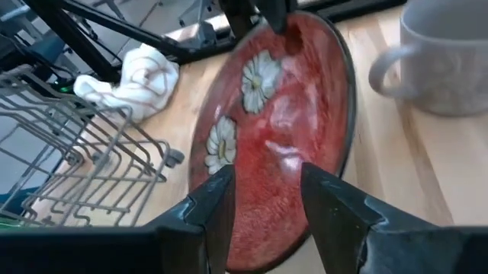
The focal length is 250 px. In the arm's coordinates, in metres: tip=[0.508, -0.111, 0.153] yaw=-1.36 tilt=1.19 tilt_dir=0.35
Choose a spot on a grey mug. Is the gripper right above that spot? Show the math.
Grey mug: pixel (441, 52)
Going straight down, the gripper lands: below the image
Error right in the image ~ 0.149 m
Error up in the image ~ 0.138 m
Image right, in the arm's axes = (cos(yaw), sin(yaw)) = (cos(-1.36), sin(-1.36)) = (0.209, -0.978)
Image up, in the arm's axes = (-sin(yaw), cos(yaw)) = (0.978, 0.209)
Move = error right * image right + error up * image up = 0.149 * (0.209, -0.978) + 0.138 * (0.978, 0.209) = (0.166, -0.117) m
Target = tip + move = (0.508, -0.111) + (0.166, -0.117) = (0.674, -0.228) m
Distance to move = sqrt(0.166**2 + (-0.117)**2) = 0.203 m
Lined up (within 0.02 m)? 0.203 >= 0.02, so no
